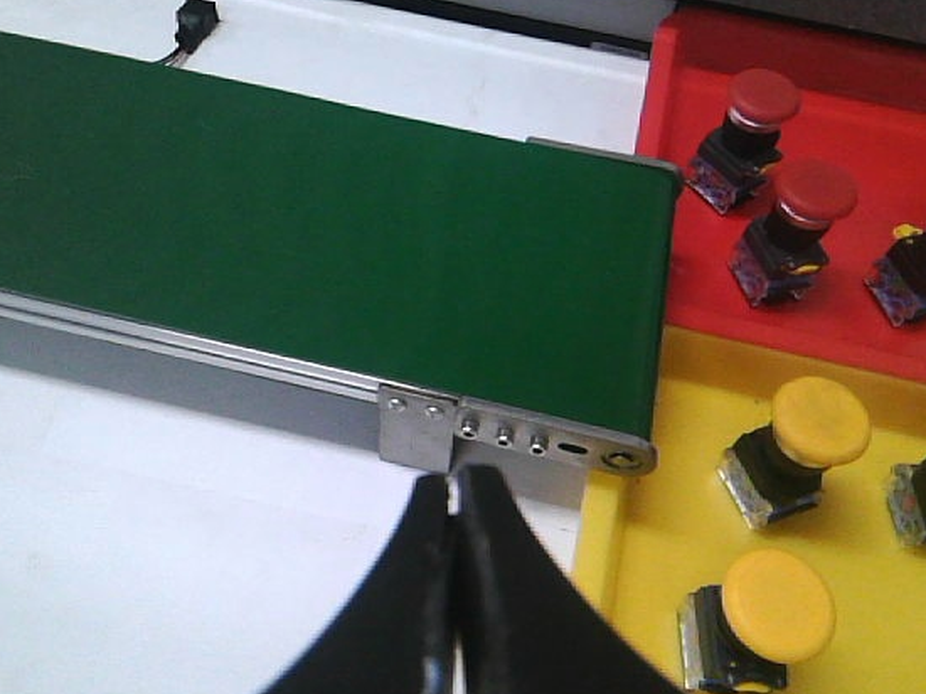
Reading the photo left to right like a line of English text, do you come to the red-capped button @ column 766, row 100 before or after the photo's centre?
[A] before
[B] after
[B]
A laser rangefinder at the camera fires one pulse that strikes both the red-capped button @ column 766, row 100 and the yellow button @ column 778, row 602. Does the reflection off the red-capped button @ column 766, row 100 come back earlier?
[A] no
[B] yes
[A]
Pulling the yellow button @ column 778, row 602 toward the side edge of the photo it's closest to: left or right?
[A] left
[B] right
[B]
If this were one lens of a stereo pair, which would show the smaller disparity between left and right images: the yellow button @ column 778, row 602 or the red-capped button @ column 766, row 100?
[A] the red-capped button
[B] the yellow button
[A]
Scanning sideways across the image, starting from which edge, right or left, would the yellow tray @ column 908, row 664 turn up later?
[A] left
[B] right
[A]
